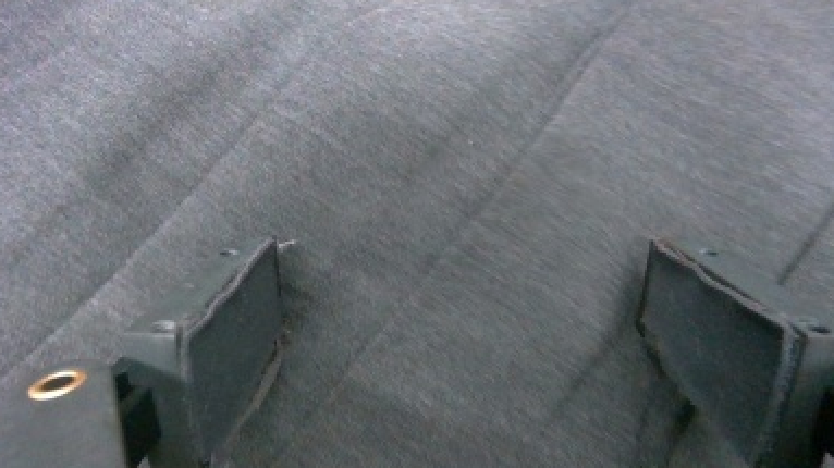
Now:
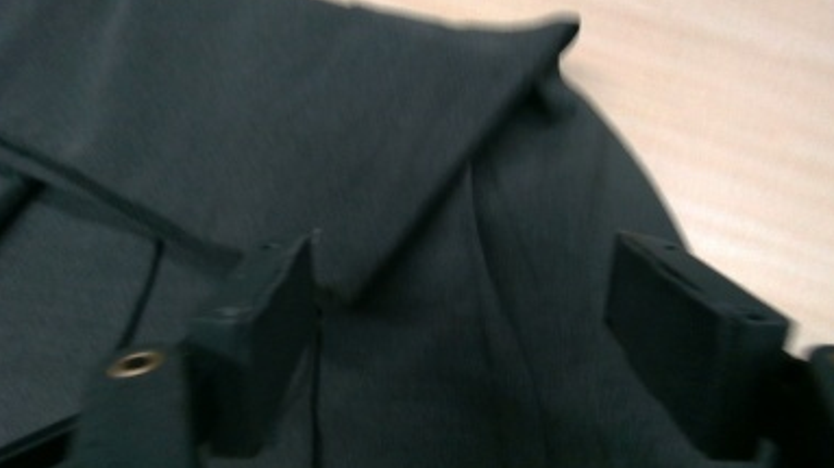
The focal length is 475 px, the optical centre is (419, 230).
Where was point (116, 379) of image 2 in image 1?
on the gripper
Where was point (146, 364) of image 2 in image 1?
on the gripper
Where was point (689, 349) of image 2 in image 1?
on the gripper
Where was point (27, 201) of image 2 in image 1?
out of view
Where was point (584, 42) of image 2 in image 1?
out of view
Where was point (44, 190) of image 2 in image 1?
out of view
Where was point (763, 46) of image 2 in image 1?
out of view
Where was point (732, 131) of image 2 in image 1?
out of view
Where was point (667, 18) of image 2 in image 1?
out of view
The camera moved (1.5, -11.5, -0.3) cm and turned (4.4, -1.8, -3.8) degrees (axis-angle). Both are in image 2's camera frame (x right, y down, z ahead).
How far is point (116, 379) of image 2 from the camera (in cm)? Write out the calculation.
In image 1: it moves with the camera, so can't triangulate
Depth: about 6.1 cm
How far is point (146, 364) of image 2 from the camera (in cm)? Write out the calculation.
In image 1: it moves with the camera, so can't triangulate
Depth: about 6.5 cm
